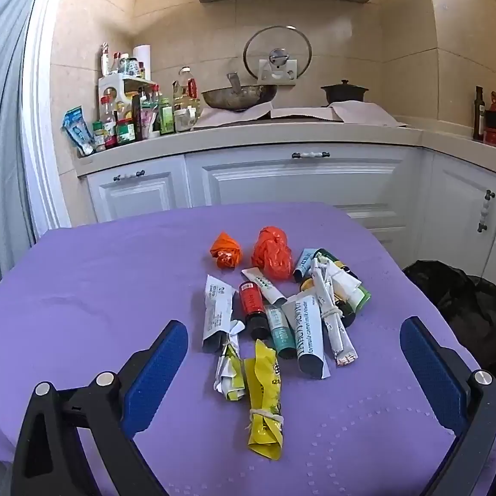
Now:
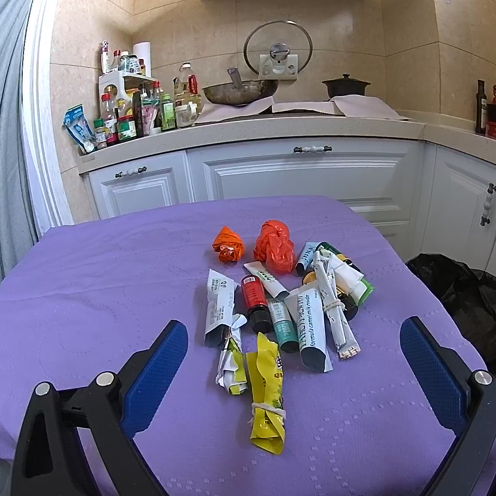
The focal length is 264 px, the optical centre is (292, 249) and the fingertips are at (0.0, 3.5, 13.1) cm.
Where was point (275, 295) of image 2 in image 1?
[273, 302]
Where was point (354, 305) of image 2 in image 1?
[351, 312]
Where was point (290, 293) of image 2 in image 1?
[287, 299]
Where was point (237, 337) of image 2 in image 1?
[234, 343]
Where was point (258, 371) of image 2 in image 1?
[256, 377]
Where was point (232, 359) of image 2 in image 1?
[230, 365]
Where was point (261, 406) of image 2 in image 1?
[259, 412]
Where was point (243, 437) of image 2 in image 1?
[241, 443]
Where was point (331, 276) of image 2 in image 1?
[328, 283]
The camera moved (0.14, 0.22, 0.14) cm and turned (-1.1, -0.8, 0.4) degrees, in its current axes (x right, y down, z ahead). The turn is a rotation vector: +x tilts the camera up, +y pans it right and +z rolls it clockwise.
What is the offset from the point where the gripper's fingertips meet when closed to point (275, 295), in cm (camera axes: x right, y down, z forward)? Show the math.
Same point in image 1: (273, 302)
Lens distortion: small
Corrected for the turn = (273, 302) rotated by (1.1, 0.8, -0.4) degrees = (277, 297)
Parallax in x = 277 - 275 = 2 px, too small to triangulate
Depth by eye ≈ 27.1 cm
Right of the camera = (x - centre x) · depth / focal length = (275 - 292) · 27.1 / 264 = -1.7 cm
Down from the camera = (y - centre y) · depth / focal length = (295 - 249) · 27.1 / 264 = 4.7 cm
From the fingertips = (right, down, depth) - fingertips = (-1.7, 4.7, 27.1) - (0.0, 3.5, 13.1) = (-1.7, 1.2, 14.0) cm
Between the fingers? no
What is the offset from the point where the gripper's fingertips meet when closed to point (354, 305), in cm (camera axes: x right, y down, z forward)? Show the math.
Same point in image 1: (351, 312)
Lens distortion: small
Corrected for the turn = (351, 312) rotated by (1.1, 0.8, -0.4) degrees = (355, 306)
Parallax in x = 355 - 354 = 1 px, too small to triangulate
Depth by eye ≈ 25.2 cm
Right of the camera ≈ 6.1 cm
Down from the camera ≈ 5.5 cm
From the fingertips = (right, down, depth) - fingertips = (6.1, 5.5, 25.2) - (0.0, 3.5, 13.1) = (6.1, 2.0, 12.1) cm
Between the fingers? no
